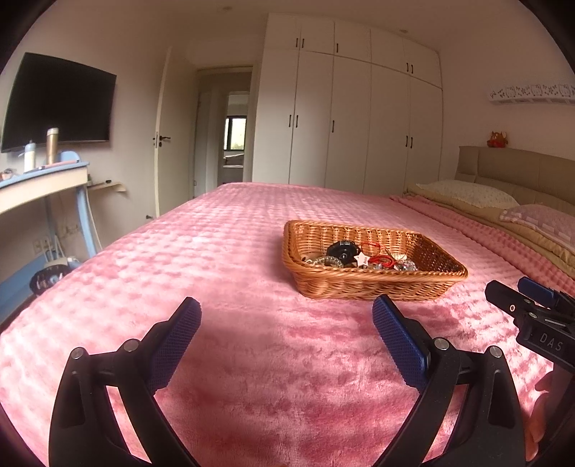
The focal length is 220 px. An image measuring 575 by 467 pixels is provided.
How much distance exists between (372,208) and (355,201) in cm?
13.9

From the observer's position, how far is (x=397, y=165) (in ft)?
6.716

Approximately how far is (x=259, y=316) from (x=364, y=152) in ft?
7.099

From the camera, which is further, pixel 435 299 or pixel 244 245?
pixel 244 245

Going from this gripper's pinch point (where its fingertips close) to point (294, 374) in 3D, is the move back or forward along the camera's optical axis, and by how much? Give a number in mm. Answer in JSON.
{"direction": "forward", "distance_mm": 37}

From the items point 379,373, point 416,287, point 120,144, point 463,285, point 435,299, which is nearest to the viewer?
point 379,373

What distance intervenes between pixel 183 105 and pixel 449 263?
2849 mm

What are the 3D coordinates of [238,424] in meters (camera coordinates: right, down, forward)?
(-0.036, 0.135, 0.115)

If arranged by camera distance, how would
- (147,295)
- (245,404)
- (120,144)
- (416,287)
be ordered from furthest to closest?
(120,144) → (416,287) → (147,295) → (245,404)

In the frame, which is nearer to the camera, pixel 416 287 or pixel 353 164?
pixel 416 287

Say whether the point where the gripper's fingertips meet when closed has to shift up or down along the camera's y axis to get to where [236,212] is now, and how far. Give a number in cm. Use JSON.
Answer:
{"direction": "up", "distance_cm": 11.3}

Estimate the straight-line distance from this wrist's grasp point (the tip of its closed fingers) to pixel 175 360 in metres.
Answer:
0.075

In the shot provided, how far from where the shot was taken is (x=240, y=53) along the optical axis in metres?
1.939

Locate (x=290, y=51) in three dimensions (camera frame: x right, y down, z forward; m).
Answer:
(0.032, -1.862, 1.630)

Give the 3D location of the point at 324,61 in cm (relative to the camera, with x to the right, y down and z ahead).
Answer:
(37.4, -176.5, 167.4)

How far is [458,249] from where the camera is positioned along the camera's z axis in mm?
529

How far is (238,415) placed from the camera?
4.81 inches

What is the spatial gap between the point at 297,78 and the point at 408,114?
122.9cm

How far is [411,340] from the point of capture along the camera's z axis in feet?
0.233

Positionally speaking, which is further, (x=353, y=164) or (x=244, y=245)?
(x=353, y=164)

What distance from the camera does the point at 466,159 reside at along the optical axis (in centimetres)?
136.9

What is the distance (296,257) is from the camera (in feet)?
0.851

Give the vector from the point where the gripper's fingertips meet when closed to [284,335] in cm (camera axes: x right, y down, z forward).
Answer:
(-0.2, 6.7, 8.5)

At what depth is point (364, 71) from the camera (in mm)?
1699

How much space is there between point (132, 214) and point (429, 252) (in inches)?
83.33

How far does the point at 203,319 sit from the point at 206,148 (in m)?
3.937

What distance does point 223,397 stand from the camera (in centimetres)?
13.6
